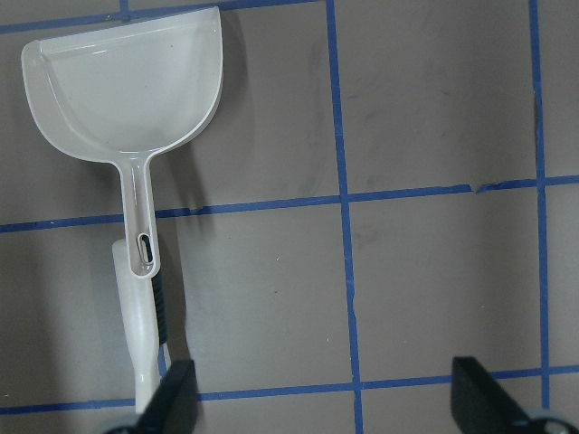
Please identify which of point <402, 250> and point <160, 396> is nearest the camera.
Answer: point <160, 396>
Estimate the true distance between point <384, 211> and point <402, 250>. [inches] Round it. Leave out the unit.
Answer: 2
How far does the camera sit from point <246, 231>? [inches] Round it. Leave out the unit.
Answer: 20
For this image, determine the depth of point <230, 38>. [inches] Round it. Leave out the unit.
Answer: 19
